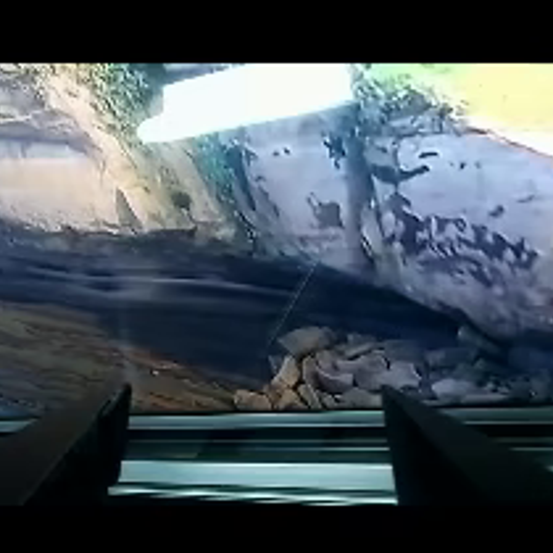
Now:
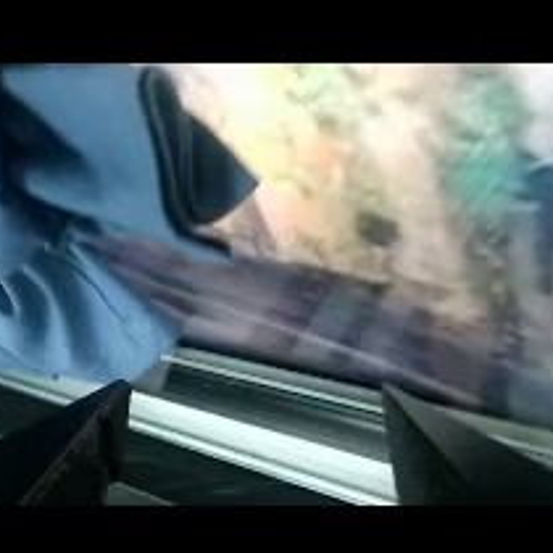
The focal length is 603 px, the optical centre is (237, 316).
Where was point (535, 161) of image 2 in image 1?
[317, 264]
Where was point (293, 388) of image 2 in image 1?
[240, 425]
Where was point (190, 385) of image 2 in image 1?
[174, 444]
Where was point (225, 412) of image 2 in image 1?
[200, 458]
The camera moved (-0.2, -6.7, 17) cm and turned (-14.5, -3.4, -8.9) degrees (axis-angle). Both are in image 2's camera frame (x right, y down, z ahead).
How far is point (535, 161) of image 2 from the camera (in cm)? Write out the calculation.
In image 1: (317, 264)
Lens distortion: small
Corrected for the turn = (317, 264) rotated by (14.5, 3.4, 8.9) degrees = (379, 120)
Disparity in x = 379 − 535 = -156 px
Pixels from centre = 379 − 237 = 142 px
Depth = (focal length × move right − pixels from centre × move ahead) / disparity = (603 × (-0.2) − 142 × 17) / (-156) = (-120.6 − 2414) / (-156) = -2534.6 / (-156) = 16.2 cm
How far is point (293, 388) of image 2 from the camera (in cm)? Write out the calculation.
In image 1: (240, 425)
Lens distortion: small
Corrected for the turn = (240, 425) rotated by (14.5, 3.4, 8.9) degrees = (271, 274)
Disparity in y = 274 − 388 = -114 px
Pixels from centre = 274 − 316 = -42 px
Depth = (focal length × move down − pixels from centre × move ahead) / disparity = (603 × (-6.7) − (-42) × 17) / (-114) = (-4040.1 − (-714)) / (-114) = -3326.1 / (-114) = 29.2 cm
